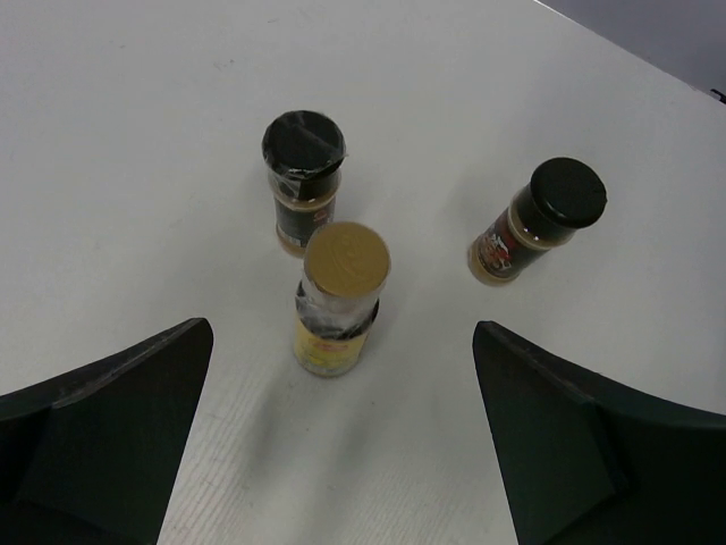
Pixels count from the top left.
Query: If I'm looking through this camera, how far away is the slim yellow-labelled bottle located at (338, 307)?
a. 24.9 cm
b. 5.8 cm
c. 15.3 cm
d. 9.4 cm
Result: c
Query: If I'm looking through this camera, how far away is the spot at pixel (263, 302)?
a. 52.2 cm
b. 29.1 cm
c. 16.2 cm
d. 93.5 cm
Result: b
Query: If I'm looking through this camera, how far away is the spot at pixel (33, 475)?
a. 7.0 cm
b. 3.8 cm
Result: a
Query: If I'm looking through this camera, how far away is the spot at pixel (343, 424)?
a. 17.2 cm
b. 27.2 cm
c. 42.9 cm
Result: b
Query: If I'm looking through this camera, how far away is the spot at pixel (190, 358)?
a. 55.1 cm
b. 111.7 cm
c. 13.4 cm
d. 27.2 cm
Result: c
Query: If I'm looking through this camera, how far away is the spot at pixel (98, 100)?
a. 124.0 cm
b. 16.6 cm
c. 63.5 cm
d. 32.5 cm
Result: d
